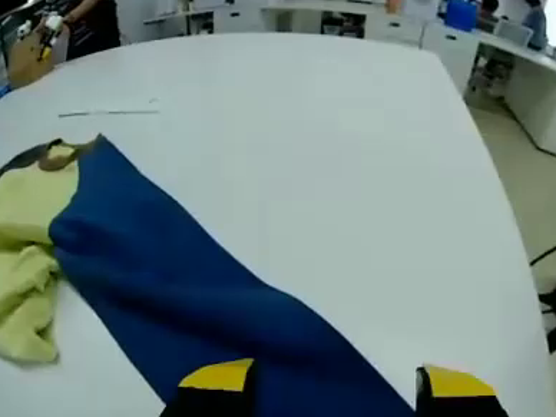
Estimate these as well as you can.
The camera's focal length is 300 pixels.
Please report the distance between the lens and the spot at (383, 80). Give it in inches. Round it.
roughly 19 inches
Please report the distance between the lens and the spot at (254, 162). Give it in inches. Round it.
roughly 12 inches
Please report the distance between the lens and the spot at (284, 284). Give it in inches. Round it.
roughly 7 inches
